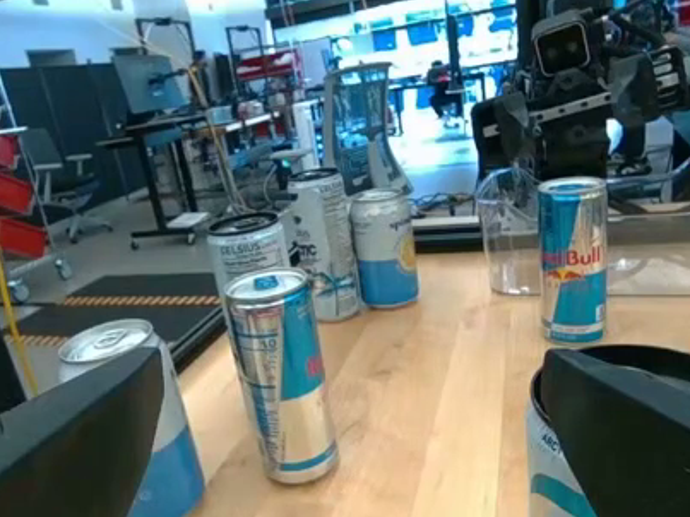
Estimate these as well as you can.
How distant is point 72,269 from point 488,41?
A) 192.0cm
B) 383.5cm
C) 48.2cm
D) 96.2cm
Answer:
B) 383.5cm
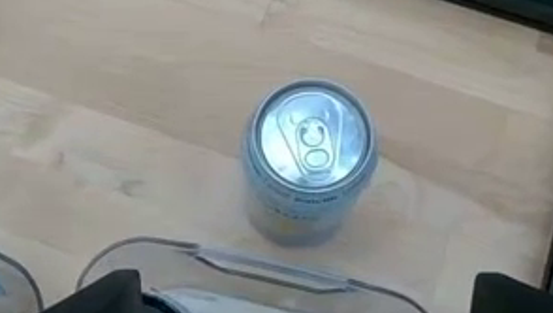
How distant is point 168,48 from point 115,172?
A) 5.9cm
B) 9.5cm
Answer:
B) 9.5cm
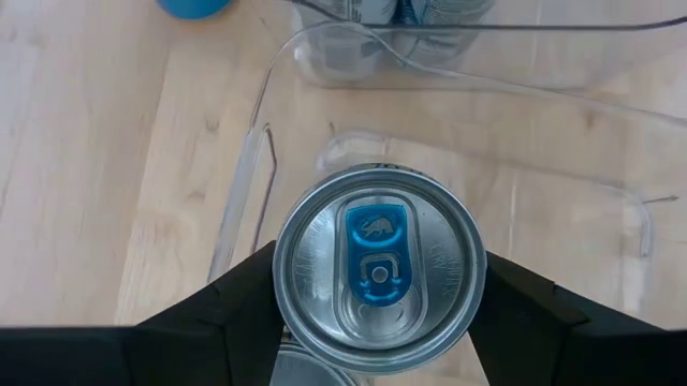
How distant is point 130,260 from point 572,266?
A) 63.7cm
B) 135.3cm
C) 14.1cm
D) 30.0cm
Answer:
D) 30.0cm
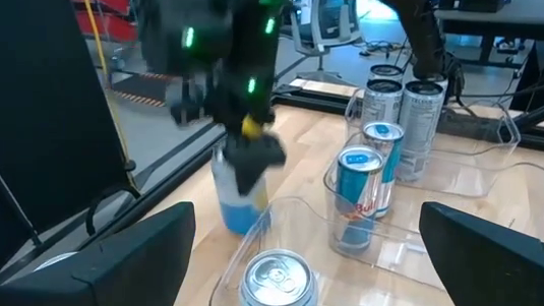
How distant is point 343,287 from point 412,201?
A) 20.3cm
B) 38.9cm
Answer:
A) 20.3cm
